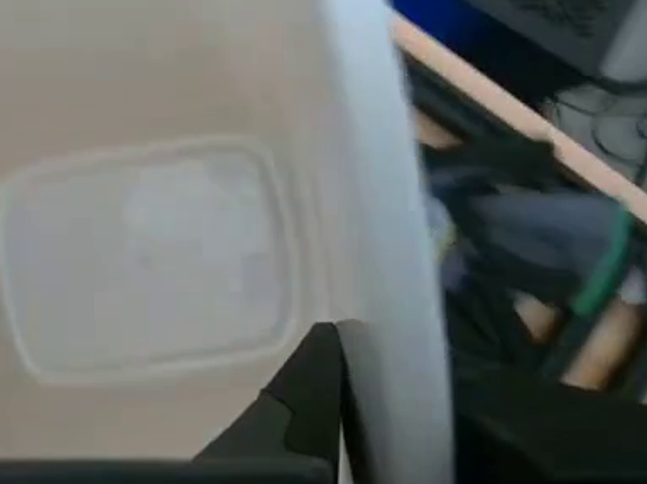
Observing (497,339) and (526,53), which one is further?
(526,53)

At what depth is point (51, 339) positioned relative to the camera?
0.283 m

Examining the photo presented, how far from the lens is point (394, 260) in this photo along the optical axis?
0.221 feet

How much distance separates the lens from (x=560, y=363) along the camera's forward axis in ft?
1.209

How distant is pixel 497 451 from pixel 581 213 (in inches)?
12.71

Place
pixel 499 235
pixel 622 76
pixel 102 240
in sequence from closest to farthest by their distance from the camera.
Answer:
1. pixel 102 240
2. pixel 499 235
3. pixel 622 76

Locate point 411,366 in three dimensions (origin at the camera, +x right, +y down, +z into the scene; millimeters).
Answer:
(11, 15, 68)

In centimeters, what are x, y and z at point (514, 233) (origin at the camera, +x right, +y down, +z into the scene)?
(11.8, -0.5, 34.8)

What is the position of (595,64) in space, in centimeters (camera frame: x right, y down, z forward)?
(28.8, -18.9, 60.1)

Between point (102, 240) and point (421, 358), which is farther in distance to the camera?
point (102, 240)

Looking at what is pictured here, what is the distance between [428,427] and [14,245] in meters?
0.280

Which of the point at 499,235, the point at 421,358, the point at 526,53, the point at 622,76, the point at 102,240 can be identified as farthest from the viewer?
the point at 622,76

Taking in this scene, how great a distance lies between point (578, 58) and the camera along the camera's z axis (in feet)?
1.962

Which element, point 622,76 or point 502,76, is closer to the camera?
point 502,76

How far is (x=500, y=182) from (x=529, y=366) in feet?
0.408

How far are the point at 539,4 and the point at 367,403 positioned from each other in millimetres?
622

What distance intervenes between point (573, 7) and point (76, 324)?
1.913ft

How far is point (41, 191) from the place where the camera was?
0.923 feet

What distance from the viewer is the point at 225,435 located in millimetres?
63

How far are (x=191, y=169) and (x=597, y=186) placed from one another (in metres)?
0.255

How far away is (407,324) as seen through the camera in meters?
0.068

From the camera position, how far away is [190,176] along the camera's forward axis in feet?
0.959

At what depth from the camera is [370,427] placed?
0.073 m
